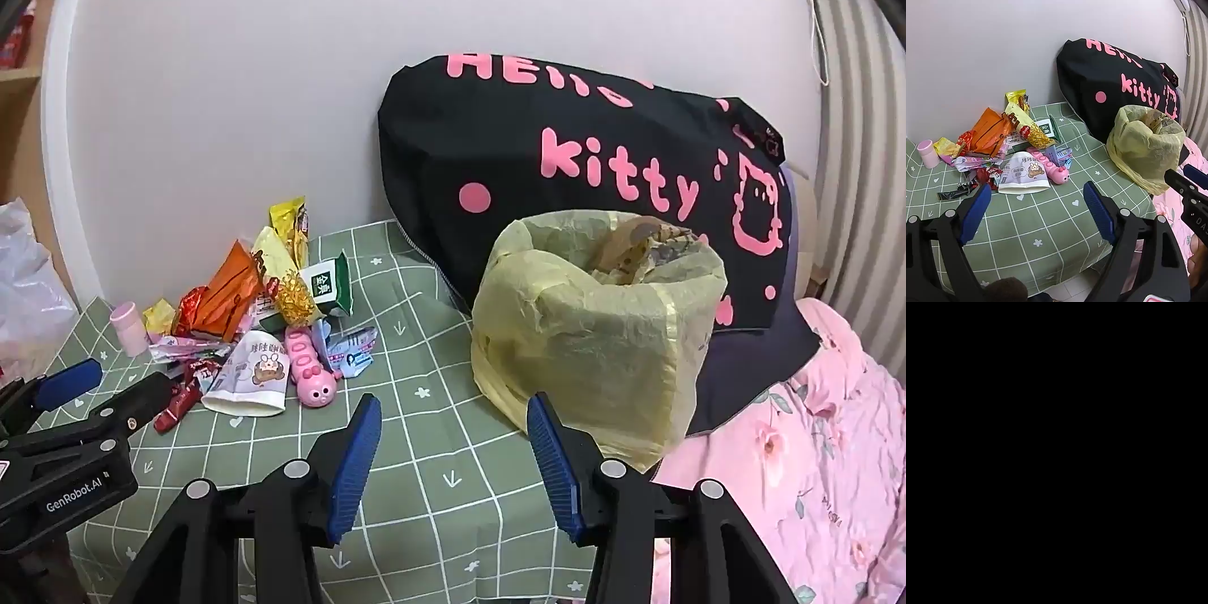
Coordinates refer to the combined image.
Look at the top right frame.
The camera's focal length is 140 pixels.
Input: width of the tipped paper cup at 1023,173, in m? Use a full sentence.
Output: The real width of the tipped paper cup at 1023,173 is roughly 0.086 m.
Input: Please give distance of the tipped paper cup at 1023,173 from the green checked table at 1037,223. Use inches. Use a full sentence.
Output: The tipped paper cup at 1023,173 and the green checked table at 1037,223 are 3.8 in apart.
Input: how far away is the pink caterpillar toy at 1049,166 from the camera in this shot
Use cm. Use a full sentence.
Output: Looking through the camera, the pink caterpillar toy at 1049,166 is about 27.7 cm away.
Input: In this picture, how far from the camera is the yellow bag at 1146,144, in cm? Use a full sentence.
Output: The z-distance from the camera to the yellow bag at 1146,144 is 19.0 cm.
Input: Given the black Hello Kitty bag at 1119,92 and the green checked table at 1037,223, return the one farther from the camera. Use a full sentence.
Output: Given the black Hello Kitty bag at 1119,92 and the green checked table at 1037,223, the farther one from the lens is the black Hello Kitty bag.
